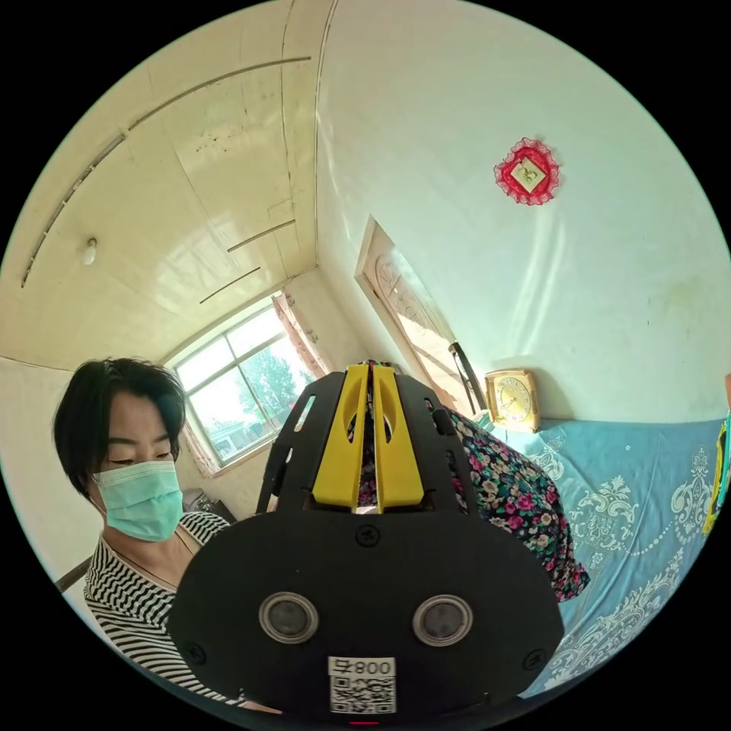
From the lens, the surface at <367, 332> is about three hundred seven centimetres away.
The real-world distance between the surface at <379, 222> and the surface at <418, 287> is approximately sixty-two centimetres.
Comparing the surface at <346, 260> with the surface at <379, 222>, the object at greater depth is the surface at <346, 260>.
